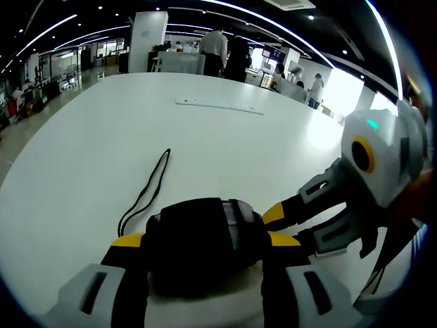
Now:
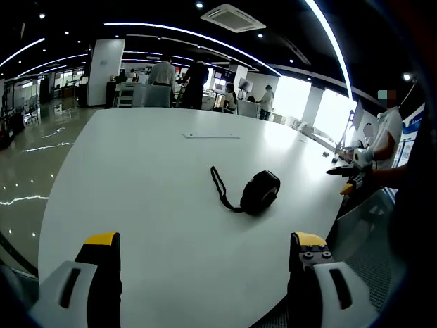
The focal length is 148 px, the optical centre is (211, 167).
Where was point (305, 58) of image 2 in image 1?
[358, 52]
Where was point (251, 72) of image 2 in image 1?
[304, 59]
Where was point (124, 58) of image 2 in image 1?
[168, 31]
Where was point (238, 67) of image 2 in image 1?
[290, 50]
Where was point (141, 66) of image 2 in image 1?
[188, 39]
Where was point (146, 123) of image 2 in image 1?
[142, 87]
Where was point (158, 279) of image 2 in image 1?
out of view
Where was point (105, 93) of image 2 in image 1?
[147, 62]
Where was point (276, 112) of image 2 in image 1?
[325, 104]
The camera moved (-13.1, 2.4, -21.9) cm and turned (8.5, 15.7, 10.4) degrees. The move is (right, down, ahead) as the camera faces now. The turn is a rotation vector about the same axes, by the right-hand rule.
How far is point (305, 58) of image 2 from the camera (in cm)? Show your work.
Same point in image 1: (358, 52)
Lens distortion: too large to triangulate
Estimated depth ≈ 312.3 cm
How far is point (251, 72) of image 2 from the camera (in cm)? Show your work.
Same point in image 1: (304, 59)
Lens distortion: too large to triangulate
Estimated depth ≈ 626.4 cm
